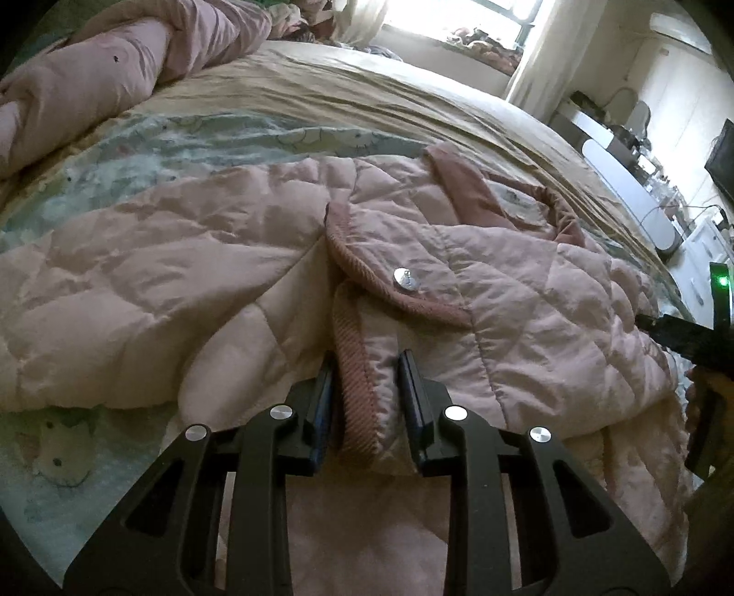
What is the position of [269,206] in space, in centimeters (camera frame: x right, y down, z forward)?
(-6.6, -5.9, 17.8)

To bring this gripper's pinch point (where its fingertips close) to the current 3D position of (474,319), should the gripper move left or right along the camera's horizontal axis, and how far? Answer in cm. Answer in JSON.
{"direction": "right", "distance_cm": 5.5}

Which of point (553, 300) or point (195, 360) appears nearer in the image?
point (195, 360)

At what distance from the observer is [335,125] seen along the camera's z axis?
0.344 meters

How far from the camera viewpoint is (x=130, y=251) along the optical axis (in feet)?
0.414

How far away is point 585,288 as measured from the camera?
17.1cm

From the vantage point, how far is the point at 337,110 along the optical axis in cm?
38.9

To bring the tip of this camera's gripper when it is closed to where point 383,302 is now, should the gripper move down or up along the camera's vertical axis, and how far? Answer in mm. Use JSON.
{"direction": "up", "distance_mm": 30}

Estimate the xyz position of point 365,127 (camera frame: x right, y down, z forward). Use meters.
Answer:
(-0.003, -0.244, 0.367)

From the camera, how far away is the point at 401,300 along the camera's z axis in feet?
0.414

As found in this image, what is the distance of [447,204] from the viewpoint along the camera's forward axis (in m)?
0.231

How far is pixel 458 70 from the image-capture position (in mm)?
1793

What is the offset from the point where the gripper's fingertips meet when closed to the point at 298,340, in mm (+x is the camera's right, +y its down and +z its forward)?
(-33, -12, 2)

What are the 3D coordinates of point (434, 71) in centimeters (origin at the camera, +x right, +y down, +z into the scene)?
(58.2, -191.2, 183.7)

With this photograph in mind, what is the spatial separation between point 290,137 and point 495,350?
1.011 feet

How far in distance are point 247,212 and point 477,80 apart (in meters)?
2.673

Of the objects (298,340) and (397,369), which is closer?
(397,369)

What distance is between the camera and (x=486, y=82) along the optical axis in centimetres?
182.1

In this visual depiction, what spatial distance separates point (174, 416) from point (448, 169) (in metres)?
0.290

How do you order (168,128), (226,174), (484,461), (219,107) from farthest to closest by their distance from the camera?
(219,107), (168,128), (226,174), (484,461)

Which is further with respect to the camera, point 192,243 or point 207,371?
point 192,243

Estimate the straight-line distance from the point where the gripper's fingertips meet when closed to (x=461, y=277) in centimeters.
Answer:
7.3

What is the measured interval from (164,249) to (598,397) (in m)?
0.273

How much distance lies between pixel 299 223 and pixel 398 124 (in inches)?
13.60

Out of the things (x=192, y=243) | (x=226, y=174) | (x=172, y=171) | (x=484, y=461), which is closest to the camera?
(x=484, y=461)

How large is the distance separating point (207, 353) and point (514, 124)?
1.043 meters

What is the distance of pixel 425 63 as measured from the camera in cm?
178.7
